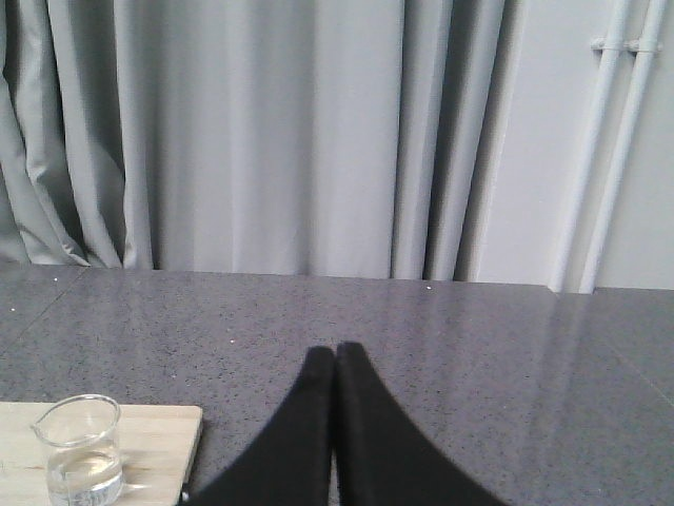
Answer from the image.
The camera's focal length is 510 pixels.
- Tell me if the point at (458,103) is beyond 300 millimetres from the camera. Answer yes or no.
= Yes
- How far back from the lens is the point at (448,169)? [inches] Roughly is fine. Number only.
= 28
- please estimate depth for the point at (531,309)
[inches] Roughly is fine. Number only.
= 28
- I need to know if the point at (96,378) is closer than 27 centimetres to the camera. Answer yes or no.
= No
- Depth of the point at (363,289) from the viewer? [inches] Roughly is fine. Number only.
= 29
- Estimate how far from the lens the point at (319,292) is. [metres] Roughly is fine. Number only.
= 0.71
